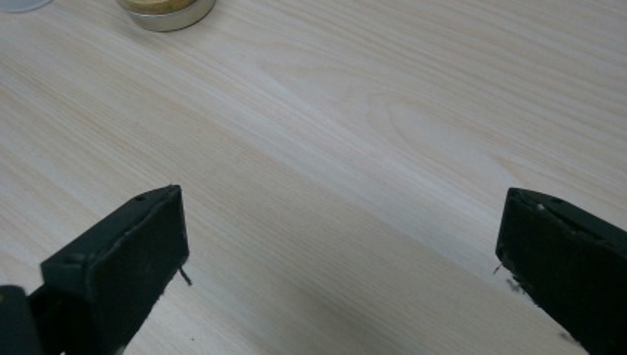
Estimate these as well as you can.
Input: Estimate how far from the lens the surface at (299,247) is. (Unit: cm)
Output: 16.9cm
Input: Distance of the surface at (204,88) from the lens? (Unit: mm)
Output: 212mm
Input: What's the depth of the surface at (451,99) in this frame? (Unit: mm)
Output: 205mm
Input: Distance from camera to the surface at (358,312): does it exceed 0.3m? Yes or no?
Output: no
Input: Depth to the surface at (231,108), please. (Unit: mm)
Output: 205mm
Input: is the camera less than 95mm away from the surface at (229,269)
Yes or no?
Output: no
